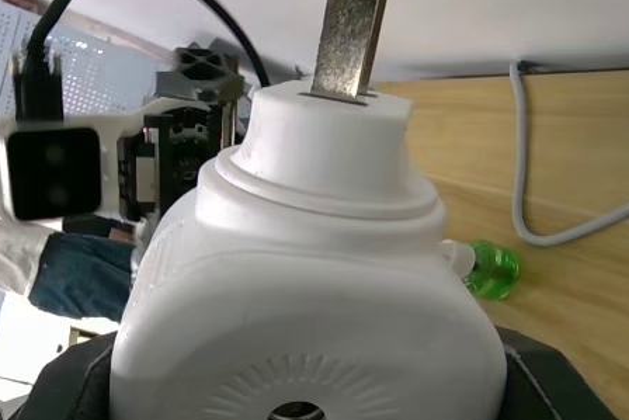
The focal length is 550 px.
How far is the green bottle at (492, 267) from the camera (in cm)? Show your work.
Real size ≈ 4.2 cm
Endpoints: (487, 299), (496, 245)
Size in pixels = sqrt((496 - 487)^2 + (299 - 245)^2) = 55 px
Distance = focal length * real size / size in pixels = 550 * 4.2 / 55 = 42.0 cm
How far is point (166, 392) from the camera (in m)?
0.075
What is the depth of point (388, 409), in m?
0.078
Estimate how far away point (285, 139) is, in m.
0.073
